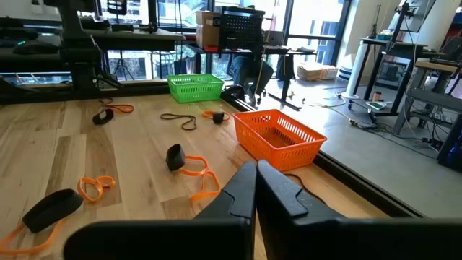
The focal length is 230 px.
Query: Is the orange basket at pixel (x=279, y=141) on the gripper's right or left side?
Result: right
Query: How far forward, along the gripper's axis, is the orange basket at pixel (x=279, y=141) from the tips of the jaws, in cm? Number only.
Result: 35.1
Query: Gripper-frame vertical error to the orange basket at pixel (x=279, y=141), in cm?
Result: down 13.7
